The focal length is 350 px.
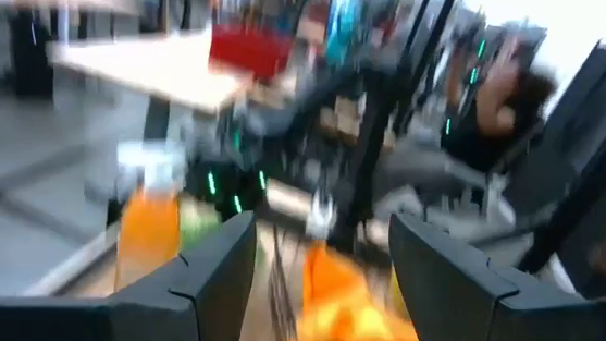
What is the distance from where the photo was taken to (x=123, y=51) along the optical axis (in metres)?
1.84

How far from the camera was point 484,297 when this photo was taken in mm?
63

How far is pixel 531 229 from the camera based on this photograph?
0.69 metres

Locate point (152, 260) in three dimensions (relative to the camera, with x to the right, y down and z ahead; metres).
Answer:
(-0.191, 0.114, 0.442)

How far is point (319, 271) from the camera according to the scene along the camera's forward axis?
1.842ft

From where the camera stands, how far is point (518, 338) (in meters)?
0.06

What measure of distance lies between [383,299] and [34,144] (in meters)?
2.69

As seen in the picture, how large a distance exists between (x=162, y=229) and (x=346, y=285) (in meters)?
0.30

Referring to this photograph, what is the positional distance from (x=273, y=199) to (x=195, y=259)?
82.8 centimetres

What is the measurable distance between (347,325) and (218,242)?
0.46 meters

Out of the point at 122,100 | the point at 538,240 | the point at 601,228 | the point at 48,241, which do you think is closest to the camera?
the point at 538,240

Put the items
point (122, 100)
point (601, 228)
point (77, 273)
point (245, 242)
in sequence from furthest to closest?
point (122, 100) → point (601, 228) → point (77, 273) → point (245, 242)

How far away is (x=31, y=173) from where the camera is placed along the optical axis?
6.875ft

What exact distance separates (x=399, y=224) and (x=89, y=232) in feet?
6.91

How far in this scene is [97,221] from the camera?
192.4 centimetres

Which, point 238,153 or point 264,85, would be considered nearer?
point 238,153

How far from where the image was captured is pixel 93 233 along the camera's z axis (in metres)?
1.84

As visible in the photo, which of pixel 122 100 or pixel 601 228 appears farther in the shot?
pixel 122 100

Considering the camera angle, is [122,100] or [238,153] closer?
[238,153]

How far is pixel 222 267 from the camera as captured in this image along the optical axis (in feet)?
0.23

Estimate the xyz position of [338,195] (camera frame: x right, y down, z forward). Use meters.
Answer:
(0.074, 0.052, 0.743)

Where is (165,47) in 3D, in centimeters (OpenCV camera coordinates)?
(-89.2, -79.9, 225.3)

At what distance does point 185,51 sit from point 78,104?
5.100 feet
